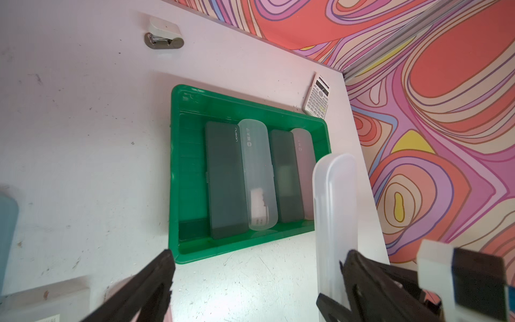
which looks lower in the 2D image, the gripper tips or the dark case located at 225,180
The gripper tips are lower in the 2D image.
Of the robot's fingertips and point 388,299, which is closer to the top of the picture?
The robot's fingertips are nearer the top of the picture than point 388,299.
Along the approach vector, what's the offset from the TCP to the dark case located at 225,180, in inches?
In the gripper's forward direction, the gap from the tips to the dark case located at 225,180 measures 8.3 in.
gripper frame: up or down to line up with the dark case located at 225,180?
In the end effector's frame, the vertical direction toward the dark case located at 225,180 is down.
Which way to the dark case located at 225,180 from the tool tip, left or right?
Relative to my fingers, the dark case located at 225,180 is on my left.
